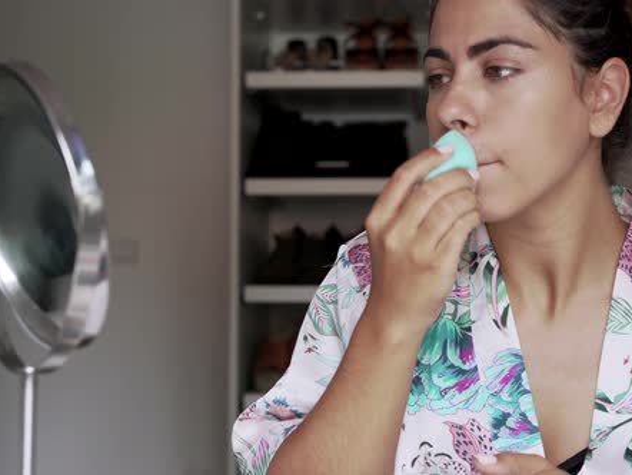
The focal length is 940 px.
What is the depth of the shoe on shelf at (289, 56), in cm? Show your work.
Edges: (274, 59), (308, 59)
Actual span: about 9.5 cm
Span in the image = 308 - 274 = 34 px
Distance = focal length * actual span / span in the image = 940 * 9.5 / 34 = 262.6 cm
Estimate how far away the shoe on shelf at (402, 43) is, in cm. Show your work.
Edges: (400, 19), (400, 68)
Actual span: about 13.1 cm
Span in the image = 68 - 19 = 49 px
Distance = focal length * actual span / span in the image = 940 * 13.1 / 49 = 251.3 cm
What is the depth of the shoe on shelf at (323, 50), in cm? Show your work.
Edges: (325, 35), (325, 69)
Actual span: about 9.6 cm
Span in the image = 69 - 35 = 34 px
Distance = focal length * actual span / span in the image = 940 * 9.6 / 34 = 265.4 cm
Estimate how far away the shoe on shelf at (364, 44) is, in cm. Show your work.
Edges: (363, 20), (363, 68)
Actual span: about 13.1 cm
Span in the image = 68 - 20 = 48 px
Distance = focal length * actual span / span in the image = 940 * 13.1 / 48 = 256.5 cm
